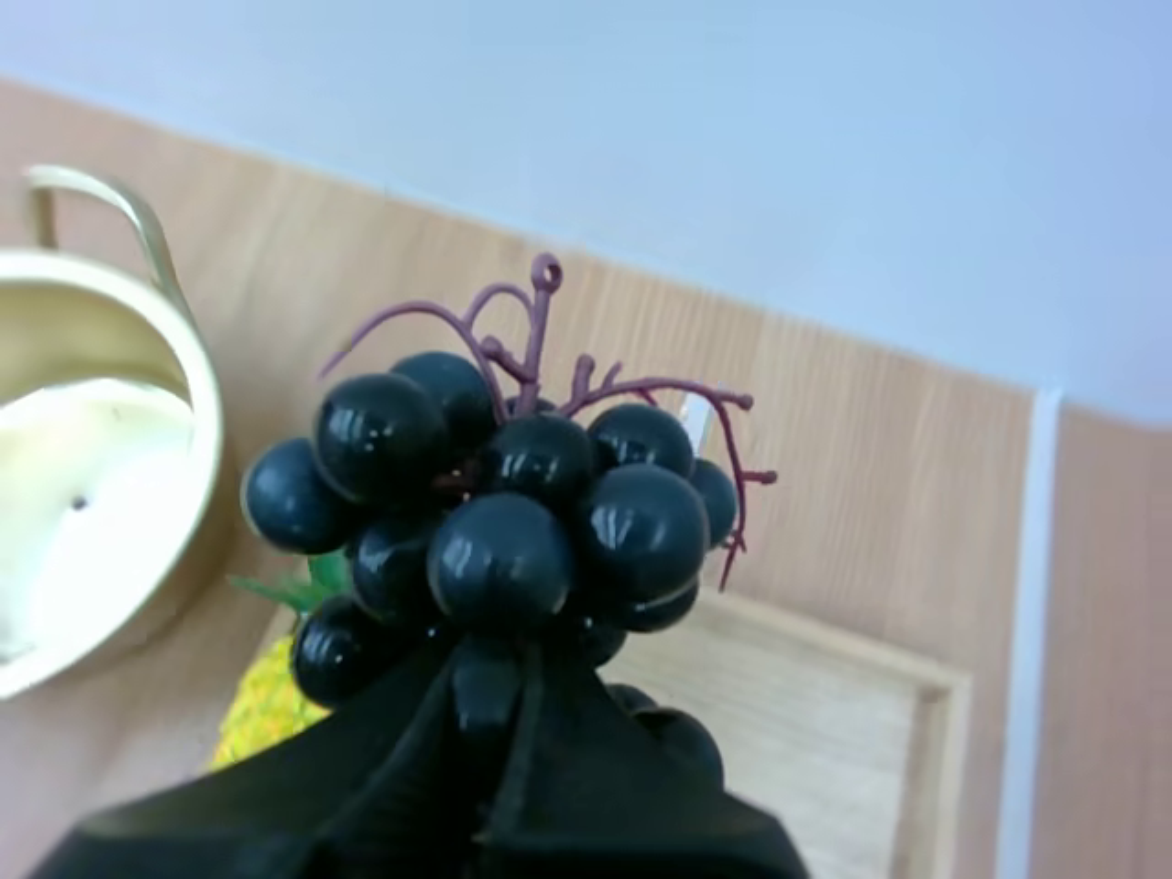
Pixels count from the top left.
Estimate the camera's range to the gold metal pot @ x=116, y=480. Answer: Approx. 29.9 centimetres
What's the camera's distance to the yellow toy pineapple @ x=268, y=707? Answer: Approx. 22.0 centimetres
